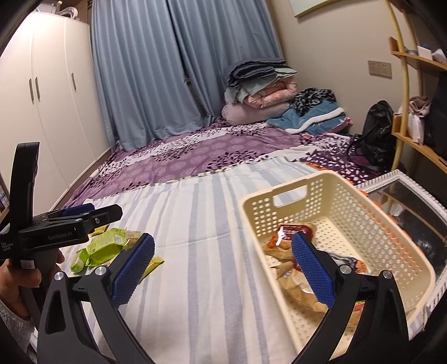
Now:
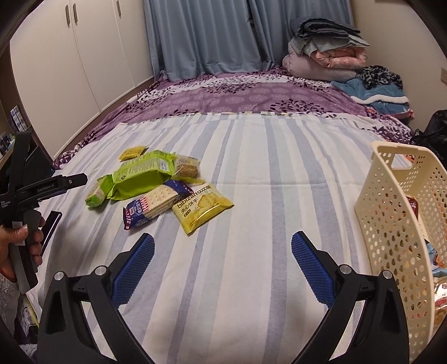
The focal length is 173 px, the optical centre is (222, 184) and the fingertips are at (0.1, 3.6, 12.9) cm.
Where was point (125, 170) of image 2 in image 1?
[94, 244]
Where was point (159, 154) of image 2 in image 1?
[115, 231]
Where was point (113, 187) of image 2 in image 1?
[88, 257]
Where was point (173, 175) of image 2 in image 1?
[124, 246]
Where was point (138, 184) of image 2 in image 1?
[104, 254]
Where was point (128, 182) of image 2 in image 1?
[97, 253]
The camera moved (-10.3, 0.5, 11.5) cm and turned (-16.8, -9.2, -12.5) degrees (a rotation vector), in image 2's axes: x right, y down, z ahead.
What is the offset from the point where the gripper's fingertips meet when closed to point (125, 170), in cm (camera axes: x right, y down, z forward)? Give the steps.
Same point in image 1: (94, 244)
Lens distortion: too large to triangulate
Estimated depth ≈ 28.8 cm
Right of the camera ≈ -18.3 cm
Down from the camera ≈ -2.7 cm
Offset = (right, down, depth) - fingertips = (-18.3, -2.7, 28.8) - (0.1, 3.6, 12.9) = (-18.4, -6.3, 15.9) cm
Between the fingers? no
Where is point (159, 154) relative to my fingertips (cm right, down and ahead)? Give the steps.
Same point in image 1: (115, 231)
Lens distortion: too large to triangulate
Estimated depth ≈ 31.1 cm
Right of the camera ≈ -12.1 cm
Down from the camera ≈ -5.7 cm
Offset = (right, down, depth) - fingertips = (-12.1, -5.7, 31.1) - (0.1, 3.6, 12.9) = (-12.2, -9.3, 18.2) cm
Between the fingers? no
